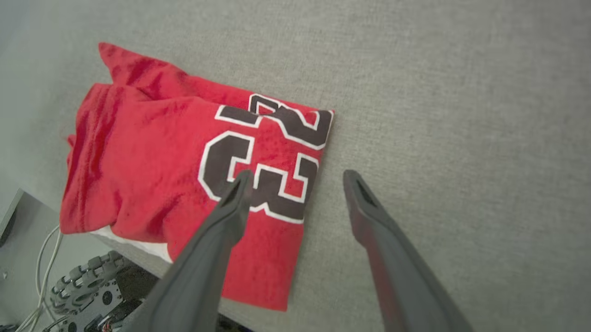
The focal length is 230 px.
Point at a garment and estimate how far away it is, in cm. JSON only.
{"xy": [175, 129], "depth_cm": 16.0}
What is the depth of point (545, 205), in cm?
13.2
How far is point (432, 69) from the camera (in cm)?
16.5
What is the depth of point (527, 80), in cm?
15.0
